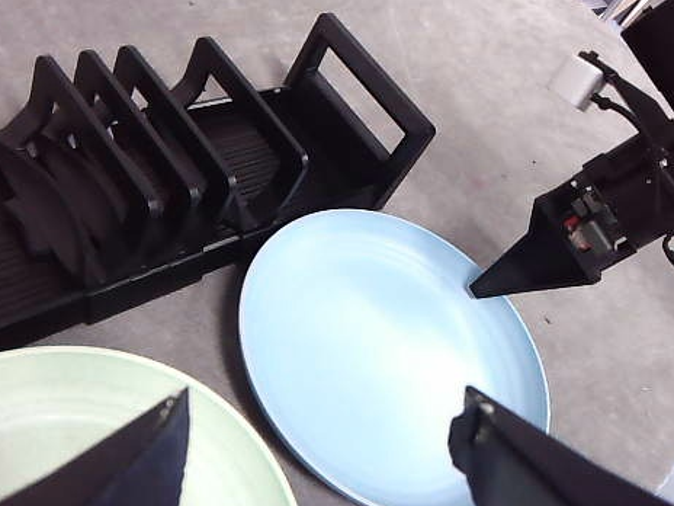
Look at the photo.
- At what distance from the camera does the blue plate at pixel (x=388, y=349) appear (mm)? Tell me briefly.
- The camera is 402 mm from the blue plate at pixel (x=388, y=349).
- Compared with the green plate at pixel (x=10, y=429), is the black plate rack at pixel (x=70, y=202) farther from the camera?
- Yes
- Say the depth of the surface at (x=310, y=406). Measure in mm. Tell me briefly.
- It's roughly 356 mm from the lens.
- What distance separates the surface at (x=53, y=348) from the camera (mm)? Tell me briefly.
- About 294 mm.
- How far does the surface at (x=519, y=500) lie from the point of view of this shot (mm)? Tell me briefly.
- I'd say 102 mm.
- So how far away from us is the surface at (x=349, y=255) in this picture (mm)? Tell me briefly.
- Approximately 432 mm.
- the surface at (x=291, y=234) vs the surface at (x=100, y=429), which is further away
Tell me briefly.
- The surface at (x=291, y=234), it's more distant.
